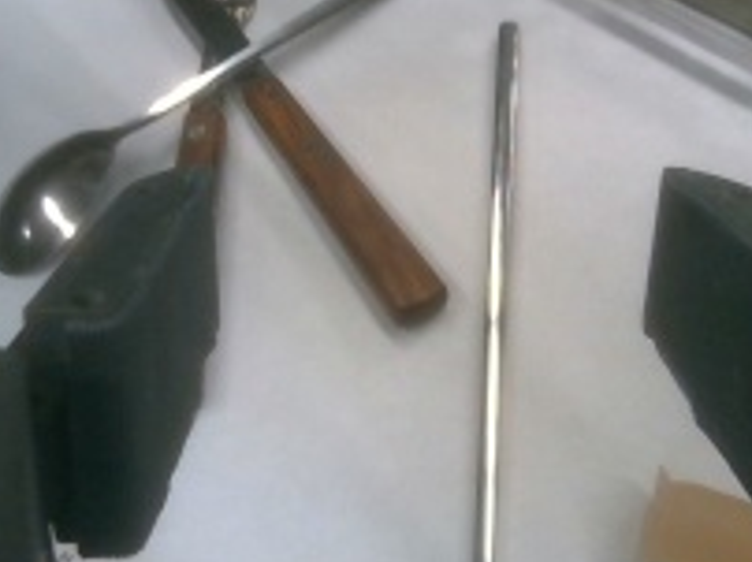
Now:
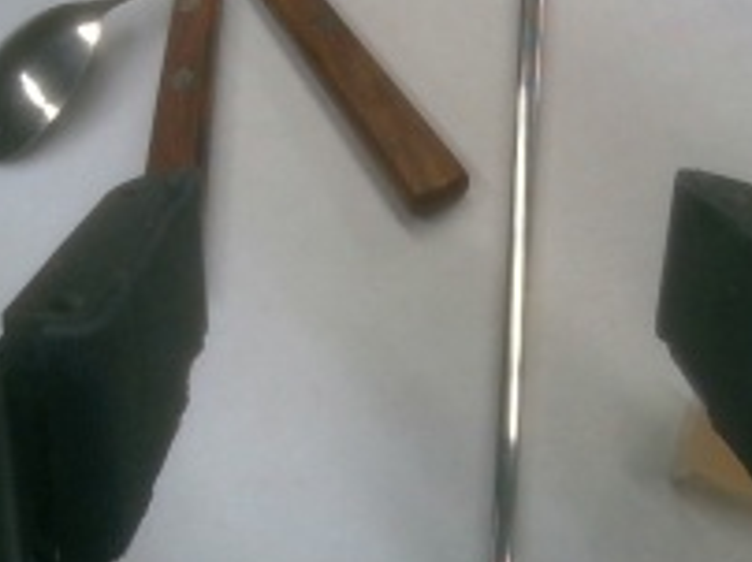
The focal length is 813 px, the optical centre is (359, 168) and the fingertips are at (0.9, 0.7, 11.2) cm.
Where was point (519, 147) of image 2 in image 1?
[493, 261]
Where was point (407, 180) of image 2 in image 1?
[392, 294]
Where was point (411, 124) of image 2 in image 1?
[396, 242]
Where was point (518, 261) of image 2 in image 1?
[493, 369]
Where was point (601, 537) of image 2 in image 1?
out of view
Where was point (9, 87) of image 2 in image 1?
[31, 206]
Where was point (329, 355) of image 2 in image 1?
[320, 456]
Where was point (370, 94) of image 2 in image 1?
[359, 215]
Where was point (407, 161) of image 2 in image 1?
[392, 276]
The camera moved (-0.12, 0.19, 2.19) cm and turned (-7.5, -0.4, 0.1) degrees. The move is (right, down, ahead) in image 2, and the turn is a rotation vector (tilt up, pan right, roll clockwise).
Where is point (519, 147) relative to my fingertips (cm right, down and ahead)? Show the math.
In image 1: (493, 261)
Lens distortion: small
Without the rotation = (493, 261) rotated by (7.5, 0.4, -0.1) degrees = (498, 154)
Shift in x = 498 - 519 = -21 px
Pixels from centre = 498 - 359 = 139 px
Depth = (focal length * move right - pixels from centre * move ahead) / shift = (813 * (-0.12) - 139 * 2.19) / (-21) = (-97.56 - 304.41) / (-21) = -401.97 / (-21) = 19.1 cm
Right of the camera = (x - centre x) * depth / focal length = (519 - 359) * 19.1 / 813 = 3.8 cm
Down from the camera = (y - centre y) * depth / focal length = (147 - 168) * 19.1 / 813 = -0.5 cm
From the fingertips = (right, down, depth) - fingertips = (3.8, -0.5, 19.1) - (0.9, 0.7, 11.2) = (2.9, -1.2, 7.9) cm
Between the fingers? no
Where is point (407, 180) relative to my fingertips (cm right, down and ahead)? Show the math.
In image 1: (392, 294)
Lens distortion: small
Without the rotation = (392, 294) rotated by (7.5, 0.4, -0.1) degrees = (397, 187)
Shift in x = 397 - 407 = -10 px
Pixels from centre = 397 - 359 = 38 px
Depth = (focal length * move right - pixels from centre * move ahead) / shift = (813 * (-0.12) - 38 * 2.19) / (-10) = (-97.56 - 83.22) / (-10) = -180.78 / (-10) = 18.1 cm
Right of the camera = (x - centre x) * depth / focal length = (407 - 359) * 18.1 / 813 = 1.1 cm
Down from the camera = (y - centre y) * depth / focal length = (180 - 168) * 18.1 / 813 = 0.3 cm
From the fingertips = (right, down, depth) - fingertips = (1.1, 0.3, 18.1) - (0.9, 0.7, 11.2) = (0.2, -0.4, 6.9) cm
Between the fingers? no
